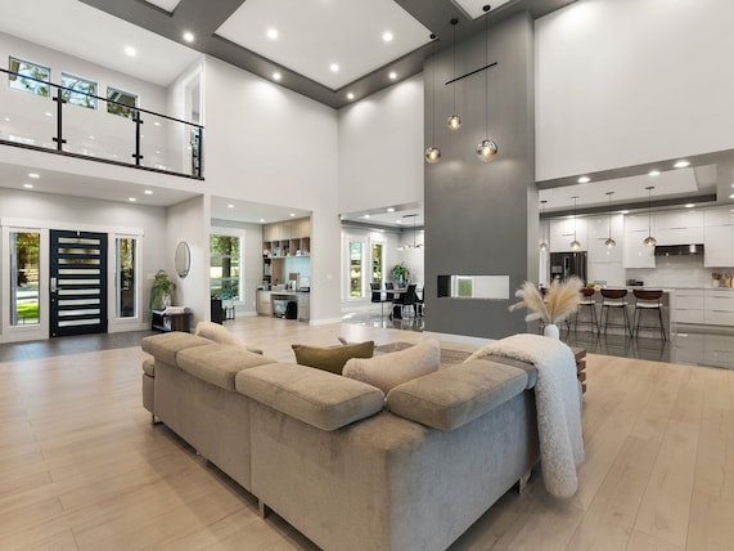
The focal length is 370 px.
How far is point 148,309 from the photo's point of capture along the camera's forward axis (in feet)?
28.9

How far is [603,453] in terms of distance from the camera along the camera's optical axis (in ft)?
8.45

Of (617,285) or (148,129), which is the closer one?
(148,129)

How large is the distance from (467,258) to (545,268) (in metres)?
5.68

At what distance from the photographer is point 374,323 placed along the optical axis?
380 inches

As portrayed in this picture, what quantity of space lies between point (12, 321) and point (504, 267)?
29.7 feet

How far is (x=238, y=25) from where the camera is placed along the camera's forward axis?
6715 millimetres

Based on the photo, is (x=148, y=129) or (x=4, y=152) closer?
(x=4, y=152)

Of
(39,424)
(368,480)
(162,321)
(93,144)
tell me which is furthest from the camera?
(162,321)

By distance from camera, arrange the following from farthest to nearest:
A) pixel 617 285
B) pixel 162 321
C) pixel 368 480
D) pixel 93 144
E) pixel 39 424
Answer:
pixel 617 285
pixel 162 321
pixel 93 144
pixel 39 424
pixel 368 480

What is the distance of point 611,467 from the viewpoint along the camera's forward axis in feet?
7.82

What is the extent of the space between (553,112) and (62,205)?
950 centimetres

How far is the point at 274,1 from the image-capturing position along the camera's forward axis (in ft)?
20.0

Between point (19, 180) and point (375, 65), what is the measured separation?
691 centimetres

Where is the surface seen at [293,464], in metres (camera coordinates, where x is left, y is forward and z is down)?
(0.33, 1.72, 0.86)

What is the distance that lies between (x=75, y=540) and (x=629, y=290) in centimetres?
868

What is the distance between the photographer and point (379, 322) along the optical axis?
9.92m

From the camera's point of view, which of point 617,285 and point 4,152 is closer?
point 4,152

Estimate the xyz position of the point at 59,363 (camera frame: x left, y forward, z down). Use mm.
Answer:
(4288, 5378, 1231)

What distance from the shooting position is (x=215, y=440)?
2.33 metres

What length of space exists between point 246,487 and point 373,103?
8.62 m

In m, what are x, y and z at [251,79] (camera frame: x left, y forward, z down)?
(2.50, 8.21, -4.27)

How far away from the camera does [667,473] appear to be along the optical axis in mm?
2304
